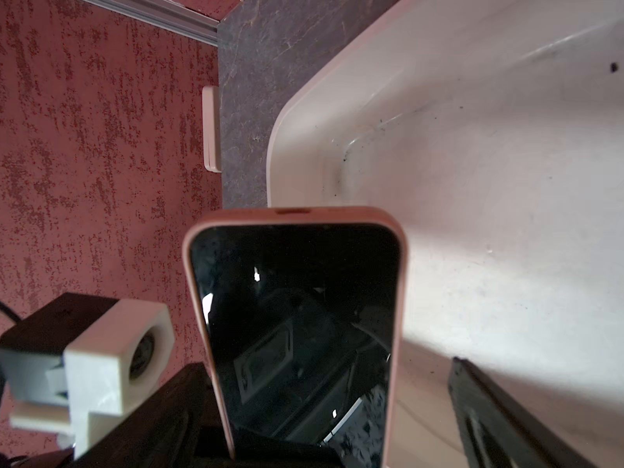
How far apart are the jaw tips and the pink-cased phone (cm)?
5.8 centimetres

